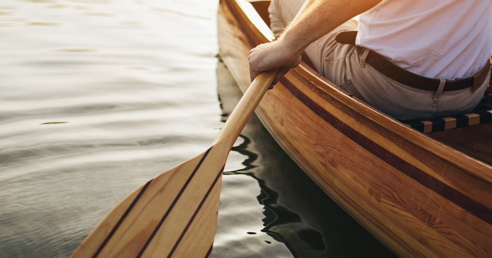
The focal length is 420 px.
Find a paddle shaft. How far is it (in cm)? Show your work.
Pixel: (245, 108)
Endpoints: (215, 144), (276, 68)
Size in the image = sqrt((276 - 215)^2 + (144 - 68)^2) = 97 px
Real size ≈ 23.0 cm
Depth = focal length * real size / size in the image = 420 * 23.0 / 97 = 99.6 cm
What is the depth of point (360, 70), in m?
1.156
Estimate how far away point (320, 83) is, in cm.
118.8
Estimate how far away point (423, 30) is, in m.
1.016
